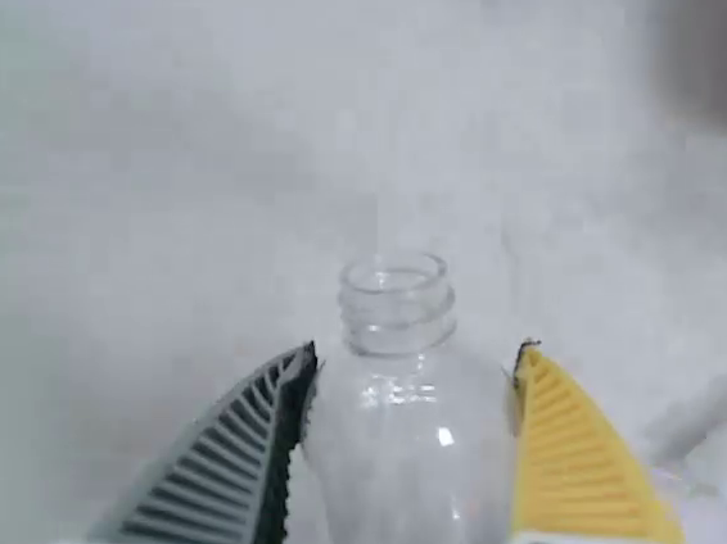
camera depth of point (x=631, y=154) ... 0.181 metres
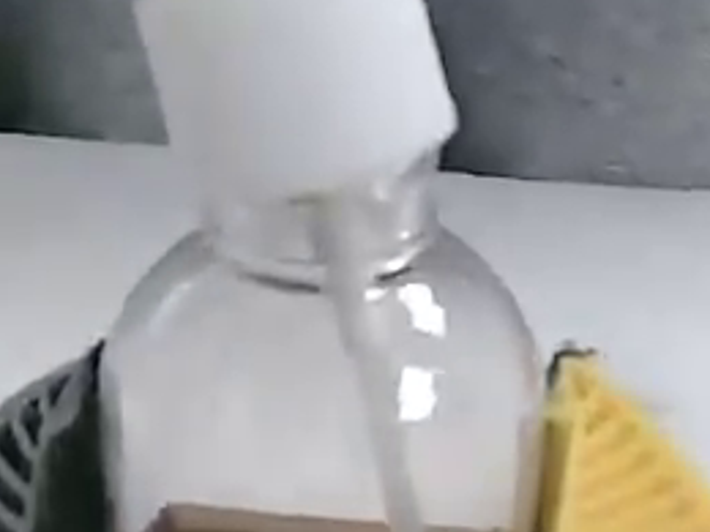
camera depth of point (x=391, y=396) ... 0.104 metres
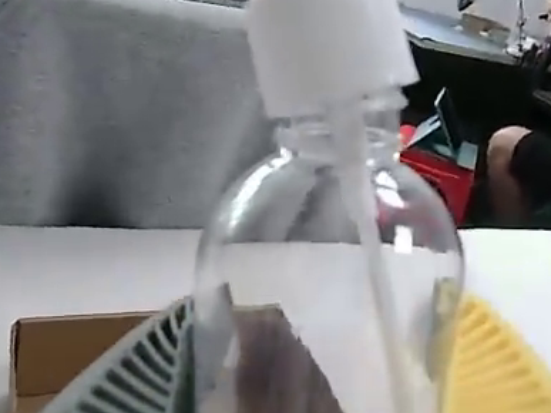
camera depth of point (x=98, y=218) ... 0.559 metres
